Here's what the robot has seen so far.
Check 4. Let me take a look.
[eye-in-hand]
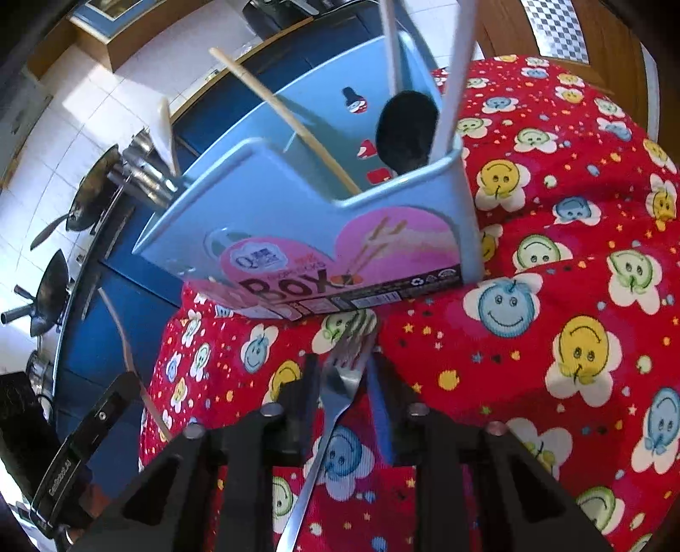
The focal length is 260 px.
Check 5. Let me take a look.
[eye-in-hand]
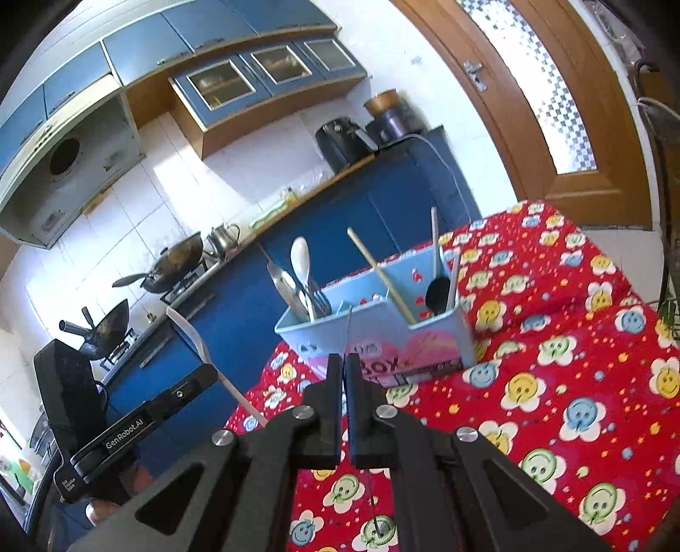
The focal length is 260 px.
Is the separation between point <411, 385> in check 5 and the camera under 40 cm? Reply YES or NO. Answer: YES
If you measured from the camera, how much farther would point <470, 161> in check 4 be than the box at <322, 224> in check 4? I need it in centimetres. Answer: 5.2
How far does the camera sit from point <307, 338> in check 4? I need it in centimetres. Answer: 15.8
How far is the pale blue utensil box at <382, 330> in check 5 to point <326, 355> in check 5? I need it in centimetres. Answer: 7.6
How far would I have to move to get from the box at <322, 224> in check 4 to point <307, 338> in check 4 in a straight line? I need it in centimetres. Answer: 8.6
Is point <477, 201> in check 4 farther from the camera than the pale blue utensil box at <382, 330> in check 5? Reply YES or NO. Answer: NO
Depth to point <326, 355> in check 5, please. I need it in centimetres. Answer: 26.9
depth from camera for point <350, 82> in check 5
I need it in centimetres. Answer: 122.1
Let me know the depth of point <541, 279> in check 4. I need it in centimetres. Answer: 9.1
